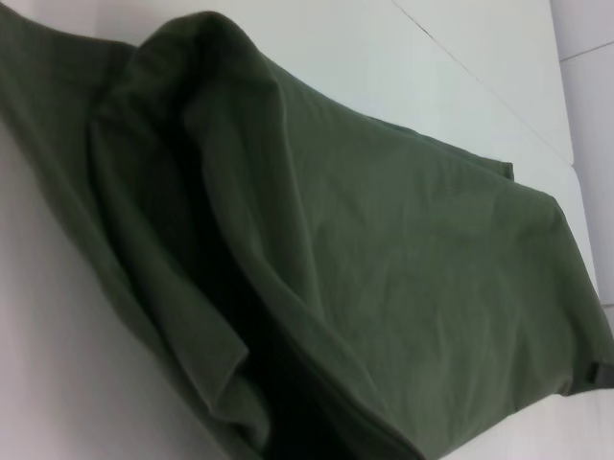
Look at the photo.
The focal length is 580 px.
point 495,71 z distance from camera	63.6 cm.
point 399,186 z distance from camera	38.7 cm.
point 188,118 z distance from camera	23.9 cm.
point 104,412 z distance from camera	20.9 cm.
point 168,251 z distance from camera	22.9 cm.
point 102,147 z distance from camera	22.2 cm.
